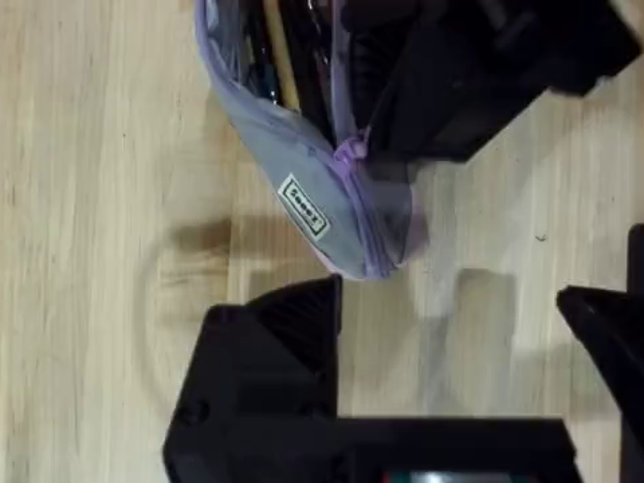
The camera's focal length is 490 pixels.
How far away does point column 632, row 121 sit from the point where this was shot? 13.9 inches.
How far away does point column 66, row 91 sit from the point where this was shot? 13.5 inches.
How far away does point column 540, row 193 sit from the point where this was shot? 13.8 inches.
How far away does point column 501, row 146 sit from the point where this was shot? 13.8 inches.
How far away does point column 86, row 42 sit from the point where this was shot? 13.6 inches.
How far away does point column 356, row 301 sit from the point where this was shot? 13.5 inches.
